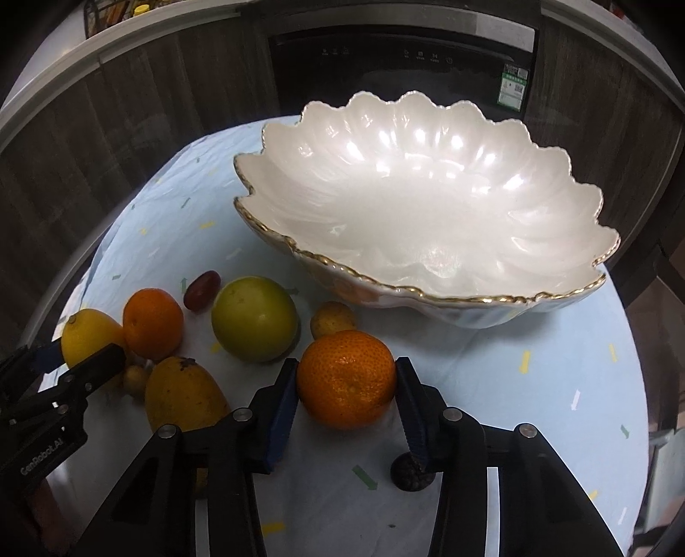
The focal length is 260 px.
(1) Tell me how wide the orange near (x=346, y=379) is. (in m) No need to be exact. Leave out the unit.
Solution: 0.04
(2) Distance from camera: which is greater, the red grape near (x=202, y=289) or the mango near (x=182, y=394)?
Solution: red grape
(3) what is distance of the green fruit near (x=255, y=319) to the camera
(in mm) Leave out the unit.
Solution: 119
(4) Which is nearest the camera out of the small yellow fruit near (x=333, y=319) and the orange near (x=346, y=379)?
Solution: orange
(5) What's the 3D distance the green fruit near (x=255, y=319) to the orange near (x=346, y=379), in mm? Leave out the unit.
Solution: 52
